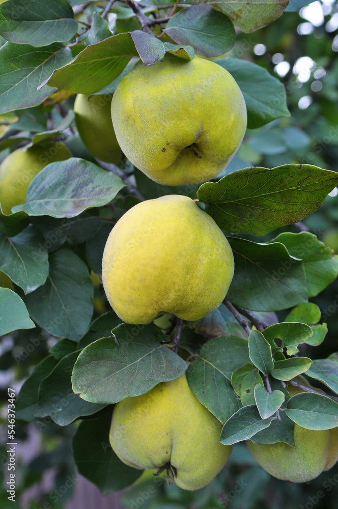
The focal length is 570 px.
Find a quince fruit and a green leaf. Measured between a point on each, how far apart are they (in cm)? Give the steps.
Quince fruit: pixel (179, 119), depth ≈ 35.6 cm
Green leaf: pixel (124, 364), depth ≈ 36.0 cm
Difference across the image ≈ 15.7 cm
Depth difference = 36.0 - 35.6 = 0.4 cm
Total distance = √(difference across the image² + depth difference²) = √(15.7² + 0.4²) = 15.7 cm
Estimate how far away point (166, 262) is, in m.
0.339
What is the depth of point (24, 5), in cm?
40.7
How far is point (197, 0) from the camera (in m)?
0.415
